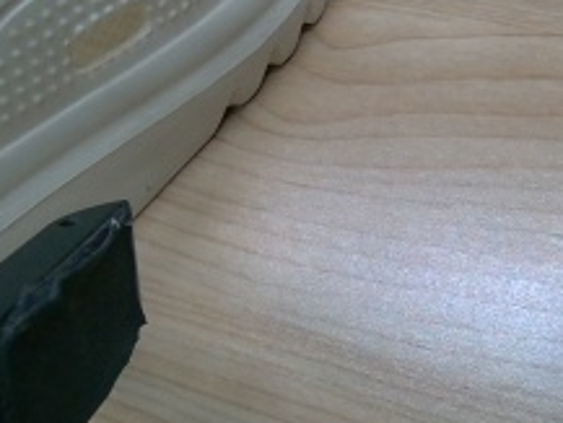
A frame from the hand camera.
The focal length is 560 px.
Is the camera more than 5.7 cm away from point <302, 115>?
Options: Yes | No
Yes
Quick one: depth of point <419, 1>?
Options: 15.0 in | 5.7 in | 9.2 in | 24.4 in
5.7 in
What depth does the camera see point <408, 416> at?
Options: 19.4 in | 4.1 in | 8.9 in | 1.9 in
4.1 in
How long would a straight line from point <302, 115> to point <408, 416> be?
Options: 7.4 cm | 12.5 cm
7.4 cm
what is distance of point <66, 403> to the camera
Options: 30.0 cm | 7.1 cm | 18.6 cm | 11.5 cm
7.1 cm
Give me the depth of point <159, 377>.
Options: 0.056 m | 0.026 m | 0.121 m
0.121 m
